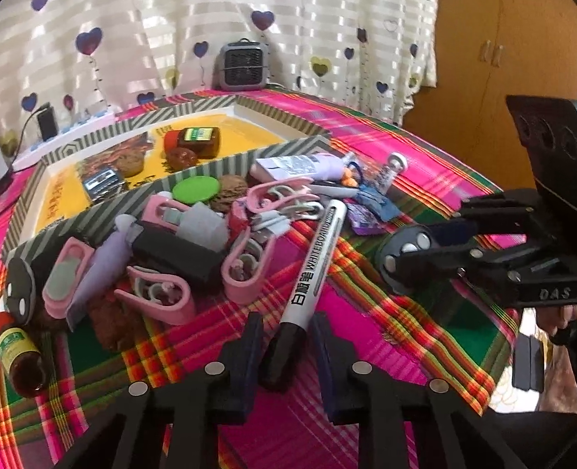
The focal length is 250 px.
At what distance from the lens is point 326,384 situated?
2.84 inches

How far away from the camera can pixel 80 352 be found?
97mm

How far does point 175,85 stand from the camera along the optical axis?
20.39 inches

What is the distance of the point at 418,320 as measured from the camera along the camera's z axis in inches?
5.16

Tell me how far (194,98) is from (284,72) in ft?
0.942

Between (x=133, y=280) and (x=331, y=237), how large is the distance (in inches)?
4.87

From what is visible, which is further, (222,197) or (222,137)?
(222,137)

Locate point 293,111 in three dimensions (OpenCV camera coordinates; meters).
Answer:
(0.009, -0.219, 0.415)

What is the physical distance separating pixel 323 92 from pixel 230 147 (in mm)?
673

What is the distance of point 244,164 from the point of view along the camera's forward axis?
7.74 inches

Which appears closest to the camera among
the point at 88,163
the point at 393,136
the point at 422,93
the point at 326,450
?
the point at 326,450

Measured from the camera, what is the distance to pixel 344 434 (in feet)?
0.280

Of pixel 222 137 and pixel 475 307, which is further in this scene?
pixel 222 137

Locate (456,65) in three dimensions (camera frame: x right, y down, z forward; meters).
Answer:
(0.670, -0.699, 0.691)

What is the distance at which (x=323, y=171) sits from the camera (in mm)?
195

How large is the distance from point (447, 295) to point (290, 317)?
111 mm

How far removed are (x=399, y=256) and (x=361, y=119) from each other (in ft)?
1.174

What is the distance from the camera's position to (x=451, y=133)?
857 millimetres

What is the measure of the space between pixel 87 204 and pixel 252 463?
243 millimetres

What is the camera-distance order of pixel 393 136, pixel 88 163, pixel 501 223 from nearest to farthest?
pixel 501 223, pixel 88 163, pixel 393 136

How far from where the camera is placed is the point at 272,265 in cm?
15.7

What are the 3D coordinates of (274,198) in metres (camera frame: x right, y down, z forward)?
(-0.010, -0.026, 0.183)

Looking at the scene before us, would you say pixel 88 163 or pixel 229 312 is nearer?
pixel 229 312
